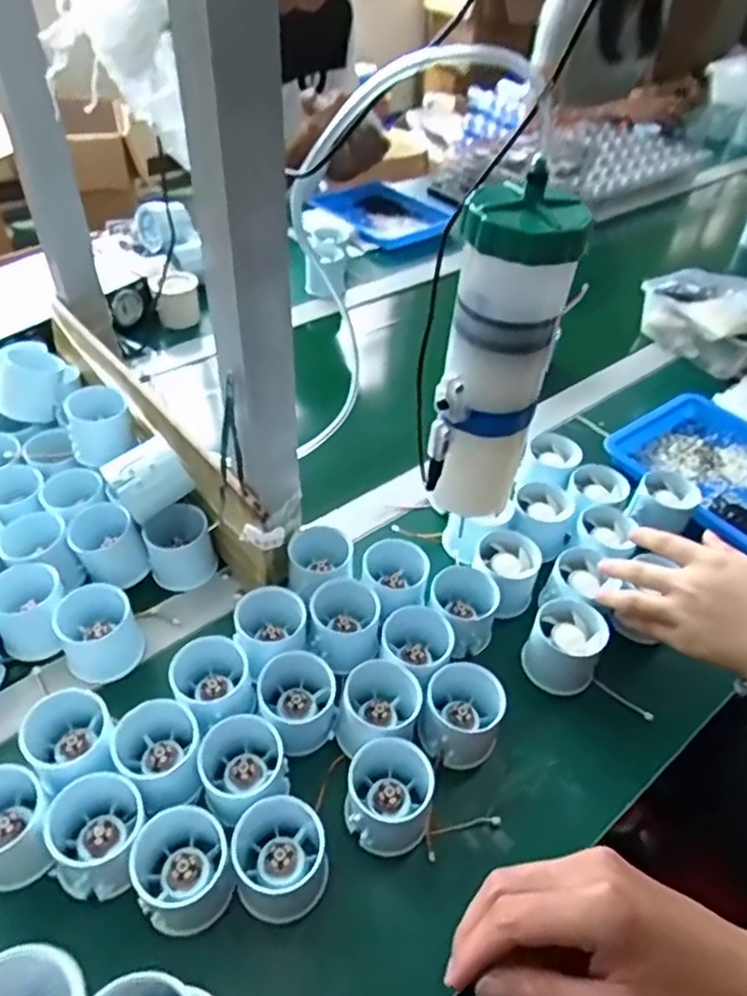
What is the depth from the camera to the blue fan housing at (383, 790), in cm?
42.7
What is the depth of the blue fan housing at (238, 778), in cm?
42.2
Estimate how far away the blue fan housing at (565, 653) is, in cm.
50.9
